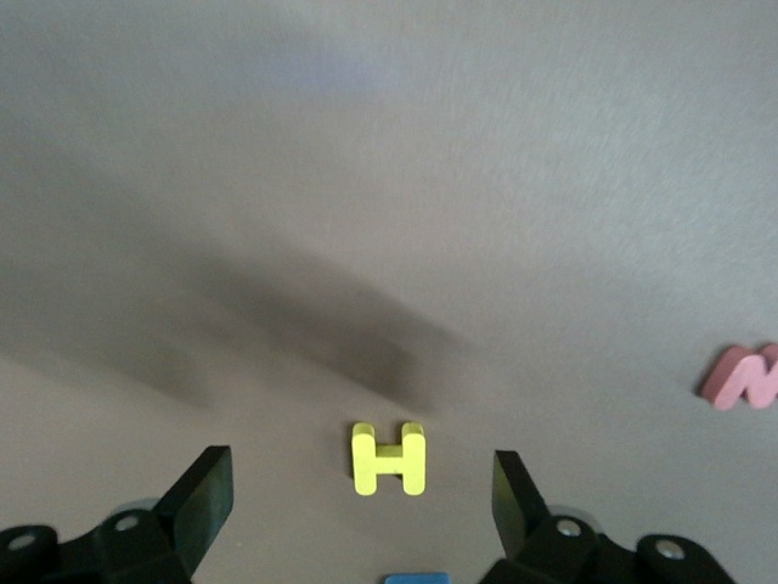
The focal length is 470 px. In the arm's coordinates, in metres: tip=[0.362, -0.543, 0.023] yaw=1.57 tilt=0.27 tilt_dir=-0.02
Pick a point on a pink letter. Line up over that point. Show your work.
Pink letter: at (747, 371)
Where the gripper would land: (367, 429)
Offset right in the picture ≈ 0.144 m
Offset up in the picture ≈ 0.025 m
Picture right, in the arm's axes = (cos(yaw), sin(yaw)) = (cos(1.57), sin(1.57)) = (0.001, 1.000)
Picture up, in the arm's axes = (-sin(yaw), cos(yaw)) = (-1.000, 0.001)
Move = offset right * picture right + offset up * picture up = 0.144 * (0.001, 1.000) + 0.025 * (-1.000, 0.001) = (-0.025, 0.144) m
New position = tip + move = (0.362, -0.543) + (-0.025, 0.144) = (0.337, -0.399) m
Distance to move = sqrt((-0.025)^2 + 0.144^2) = 0.146 m
Lined up already (within 0.02 m)? 0.146 >= 0.02, so no
